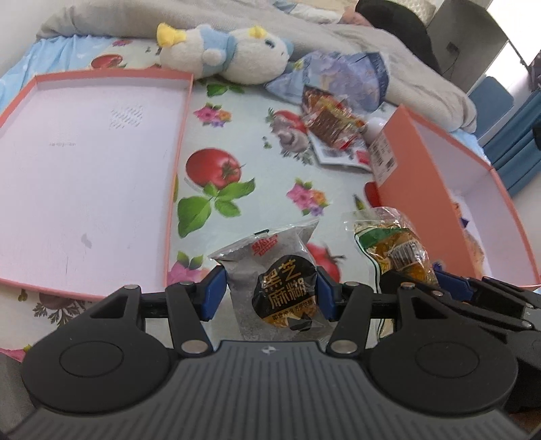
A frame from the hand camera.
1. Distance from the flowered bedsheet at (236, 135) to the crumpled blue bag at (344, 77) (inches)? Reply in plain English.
The crumpled blue bag at (344, 77) and the flowered bedsheet at (236, 135) sit about 10.1 inches from each other.
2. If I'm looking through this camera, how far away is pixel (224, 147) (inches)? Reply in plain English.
The depth of pixel (224, 147) is 12.8 inches.
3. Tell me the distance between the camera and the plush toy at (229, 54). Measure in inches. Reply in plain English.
The camera sees the plush toy at (229, 54) at a depth of 14.0 inches.
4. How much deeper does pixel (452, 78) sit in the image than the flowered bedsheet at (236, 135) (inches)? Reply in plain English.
The depth of pixel (452, 78) minus the depth of the flowered bedsheet at (236, 135) comes out to 45.4 inches.
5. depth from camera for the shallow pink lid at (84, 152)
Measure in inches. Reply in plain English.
The shallow pink lid at (84, 152) appears at a camera distance of 9.7 inches.
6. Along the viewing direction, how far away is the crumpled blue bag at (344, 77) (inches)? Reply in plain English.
The distance between the camera and the crumpled blue bag at (344, 77) comes out to 16.8 inches.
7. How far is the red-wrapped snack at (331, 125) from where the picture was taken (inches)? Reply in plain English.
The red-wrapped snack at (331, 125) appears at a camera distance of 15.6 inches.
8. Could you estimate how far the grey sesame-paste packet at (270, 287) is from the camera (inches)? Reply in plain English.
The estimated depth of the grey sesame-paste packet at (270, 287) from the camera is 5.4 inches.
